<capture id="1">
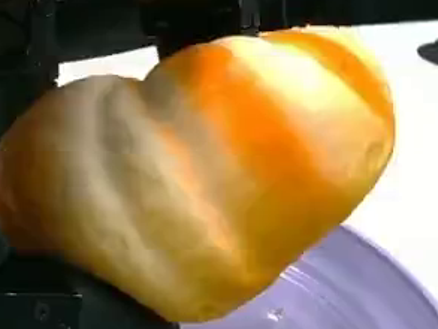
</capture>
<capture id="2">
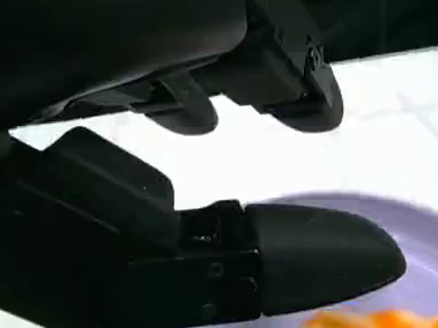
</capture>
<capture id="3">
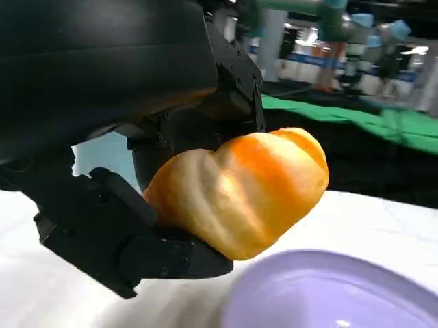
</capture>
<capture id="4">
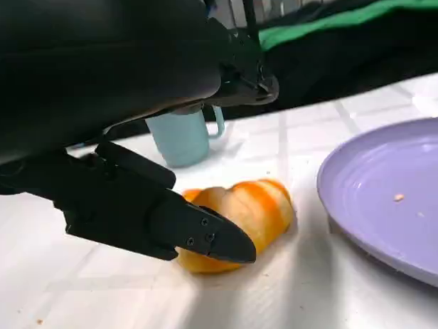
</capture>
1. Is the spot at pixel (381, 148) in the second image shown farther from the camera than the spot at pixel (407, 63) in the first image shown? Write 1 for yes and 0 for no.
0
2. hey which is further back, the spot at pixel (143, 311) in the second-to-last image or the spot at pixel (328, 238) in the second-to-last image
the spot at pixel (328, 238) in the second-to-last image
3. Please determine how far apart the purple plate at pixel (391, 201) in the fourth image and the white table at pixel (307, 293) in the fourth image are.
roughly 9.8 centimeters
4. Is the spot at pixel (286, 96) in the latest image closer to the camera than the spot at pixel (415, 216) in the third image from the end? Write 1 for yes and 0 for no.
0
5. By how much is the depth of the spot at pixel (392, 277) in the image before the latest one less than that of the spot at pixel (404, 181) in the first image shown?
10.4 centimeters
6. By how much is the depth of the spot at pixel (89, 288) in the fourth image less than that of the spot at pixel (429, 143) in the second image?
12.1 centimeters
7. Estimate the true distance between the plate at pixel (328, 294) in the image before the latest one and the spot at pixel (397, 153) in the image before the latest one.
roughly 56.3 centimeters
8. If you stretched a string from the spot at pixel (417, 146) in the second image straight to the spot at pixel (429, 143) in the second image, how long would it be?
roughly 1.0 centimeters
